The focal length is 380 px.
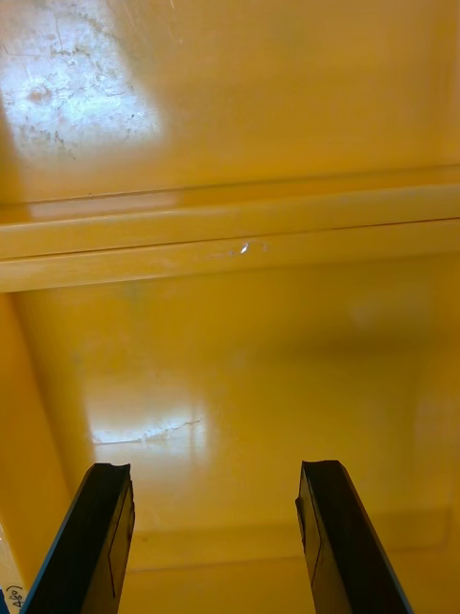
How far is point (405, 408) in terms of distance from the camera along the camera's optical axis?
0.27 metres

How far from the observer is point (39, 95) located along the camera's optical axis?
0.20m

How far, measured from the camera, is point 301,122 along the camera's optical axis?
0.685ft

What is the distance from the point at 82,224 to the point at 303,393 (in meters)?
0.18

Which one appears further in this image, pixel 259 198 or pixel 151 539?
pixel 151 539

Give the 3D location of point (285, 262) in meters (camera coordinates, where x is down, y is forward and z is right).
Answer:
(-0.016, 0.168, 0.029)

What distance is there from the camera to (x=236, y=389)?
262 millimetres

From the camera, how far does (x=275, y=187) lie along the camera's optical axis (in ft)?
0.69

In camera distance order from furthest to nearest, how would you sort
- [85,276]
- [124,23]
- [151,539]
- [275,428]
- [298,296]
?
[151,539] > [275,428] > [298,296] > [124,23] > [85,276]

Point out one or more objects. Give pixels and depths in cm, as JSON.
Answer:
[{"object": "bare yellow bin floor", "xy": [230, 364], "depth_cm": 25.6}]

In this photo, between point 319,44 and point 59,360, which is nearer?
point 319,44

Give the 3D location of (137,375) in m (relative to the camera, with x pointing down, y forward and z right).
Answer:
(0.054, 0.259, -0.057)

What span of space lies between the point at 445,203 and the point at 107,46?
185 mm

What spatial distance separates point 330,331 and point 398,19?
17.7 cm

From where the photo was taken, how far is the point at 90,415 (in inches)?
10.62

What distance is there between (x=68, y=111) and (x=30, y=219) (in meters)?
0.07

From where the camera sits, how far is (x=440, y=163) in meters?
0.22

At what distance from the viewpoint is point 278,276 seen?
23.7cm
